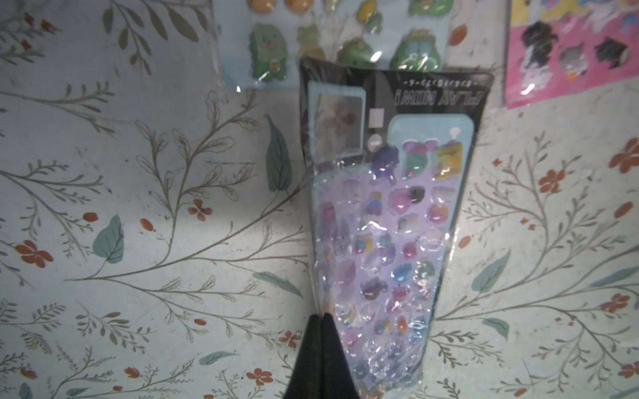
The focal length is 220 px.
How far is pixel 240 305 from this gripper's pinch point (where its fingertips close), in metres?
0.07

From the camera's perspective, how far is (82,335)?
0.16 metres

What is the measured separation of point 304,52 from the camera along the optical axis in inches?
3.70

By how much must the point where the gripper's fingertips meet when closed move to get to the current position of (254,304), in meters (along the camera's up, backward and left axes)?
(-0.013, -0.049, 0.042)

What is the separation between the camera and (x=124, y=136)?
0.355 ft

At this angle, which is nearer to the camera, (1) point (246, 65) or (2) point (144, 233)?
(1) point (246, 65)

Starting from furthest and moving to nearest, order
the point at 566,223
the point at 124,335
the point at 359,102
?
the point at 124,335 → the point at 566,223 → the point at 359,102

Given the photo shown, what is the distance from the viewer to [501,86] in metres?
0.10

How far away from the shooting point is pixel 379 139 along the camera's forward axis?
0.313ft

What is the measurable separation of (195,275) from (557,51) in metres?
0.21

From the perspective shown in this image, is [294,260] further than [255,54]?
Yes

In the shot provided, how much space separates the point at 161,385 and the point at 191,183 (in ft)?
0.55

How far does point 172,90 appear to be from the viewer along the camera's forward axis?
10.1 cm

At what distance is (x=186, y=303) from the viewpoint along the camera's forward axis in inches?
5.73

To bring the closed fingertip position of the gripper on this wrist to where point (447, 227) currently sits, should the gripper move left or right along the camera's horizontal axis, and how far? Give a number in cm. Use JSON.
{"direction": "right", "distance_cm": 6.7}

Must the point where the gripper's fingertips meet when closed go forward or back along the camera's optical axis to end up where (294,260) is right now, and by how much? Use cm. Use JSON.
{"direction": "forward", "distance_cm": 3.7}

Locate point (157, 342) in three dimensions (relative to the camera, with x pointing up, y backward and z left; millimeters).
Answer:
(-95, -159, 115)

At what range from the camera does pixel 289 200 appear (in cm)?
11.8

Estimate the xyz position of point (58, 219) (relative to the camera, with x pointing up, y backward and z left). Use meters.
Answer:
(-0.011, -0.125, 0.146)

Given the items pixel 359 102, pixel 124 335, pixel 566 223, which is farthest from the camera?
pixel 124 335

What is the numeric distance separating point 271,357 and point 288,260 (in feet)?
0.27

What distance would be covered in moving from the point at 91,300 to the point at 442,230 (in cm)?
21.9

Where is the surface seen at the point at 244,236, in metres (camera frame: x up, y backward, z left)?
(-0.020, -0.127, 0.042)

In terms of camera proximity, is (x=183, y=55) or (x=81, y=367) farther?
(x=81, y=367)

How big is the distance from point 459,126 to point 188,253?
156mm

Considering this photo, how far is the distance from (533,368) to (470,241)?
121 mm

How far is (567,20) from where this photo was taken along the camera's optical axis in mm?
89
